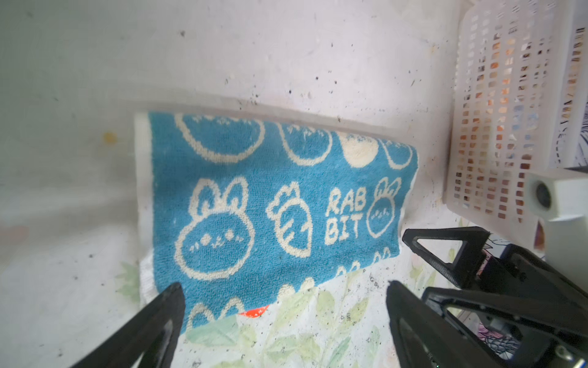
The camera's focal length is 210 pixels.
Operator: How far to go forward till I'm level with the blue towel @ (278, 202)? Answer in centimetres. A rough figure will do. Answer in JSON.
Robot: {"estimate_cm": 7}
